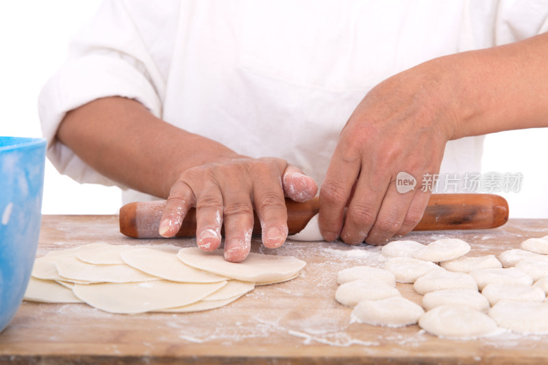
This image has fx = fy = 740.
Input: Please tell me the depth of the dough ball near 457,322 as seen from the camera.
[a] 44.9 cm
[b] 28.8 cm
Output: [a]
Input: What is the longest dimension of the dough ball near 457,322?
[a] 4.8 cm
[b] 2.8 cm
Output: [a]
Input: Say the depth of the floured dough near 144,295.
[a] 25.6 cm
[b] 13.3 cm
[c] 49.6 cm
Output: [c]
